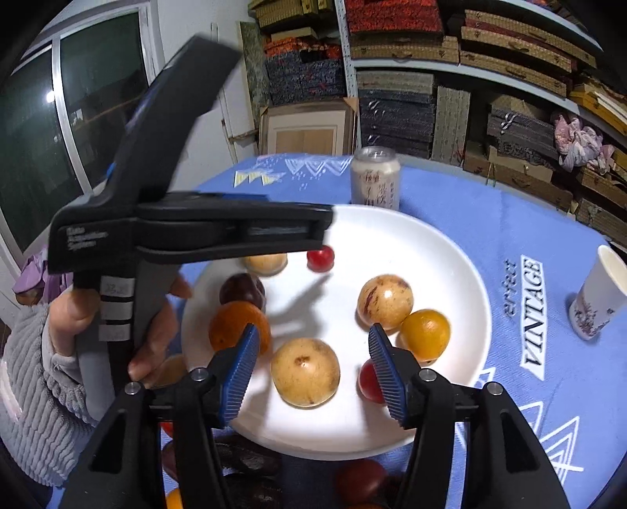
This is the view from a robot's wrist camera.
1. Of the plate at (431, 242) and the large tan fruit at (305, 372), which one is farther from the camera?
the plate
2. Give me the range from the camera to the red tomato at (320, 258).
23.1 cm
3. Figure out whether the spot at pixel (269, 269) or the spot at pixel (191, 165) is nearer the camera.
the spot at pixel (269, 269)
4. If you stretched a string from the plate at (431, 242) straight to the red tomato at (320, 258), how long would it be?
11.4 cm
